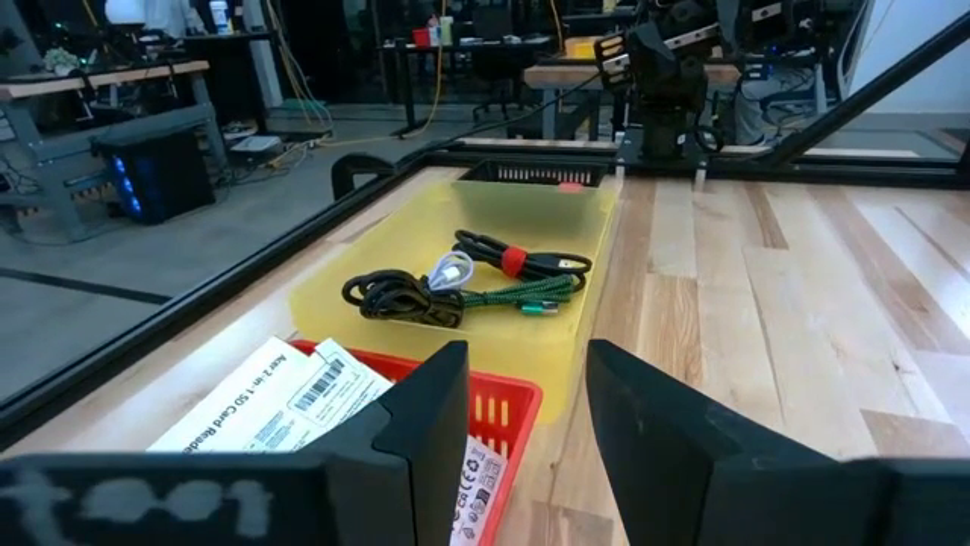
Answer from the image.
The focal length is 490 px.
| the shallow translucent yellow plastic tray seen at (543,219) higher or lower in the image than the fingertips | higher |
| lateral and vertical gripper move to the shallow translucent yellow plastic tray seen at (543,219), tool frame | right 1.7 in; down 2.2 in |
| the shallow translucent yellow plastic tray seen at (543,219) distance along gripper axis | 15.2 in |
